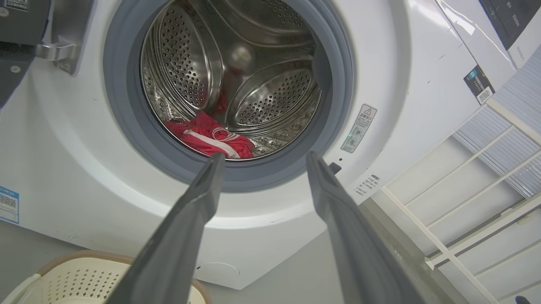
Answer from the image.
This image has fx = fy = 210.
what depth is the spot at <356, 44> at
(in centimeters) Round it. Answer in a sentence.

The estimated depth of the spot at <356, 44> from the camera is 26 cm.

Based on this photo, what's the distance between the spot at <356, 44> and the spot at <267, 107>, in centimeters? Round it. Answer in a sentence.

As the crow flies, the spot at <356, 44> to the spot at <267, 107> is 46 cm.

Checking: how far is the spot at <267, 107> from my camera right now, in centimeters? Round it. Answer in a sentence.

The distance from the camera to the spot at <267, 107> is 70 cm.

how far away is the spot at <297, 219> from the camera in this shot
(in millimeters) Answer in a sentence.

Looking through the camera, the spot at <297, 219> is about 404 mm away.

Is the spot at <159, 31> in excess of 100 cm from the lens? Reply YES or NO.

NO

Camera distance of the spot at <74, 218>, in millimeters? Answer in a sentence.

Along the camera's viewing axis, the spot at <74, 218> is 368 mm out.

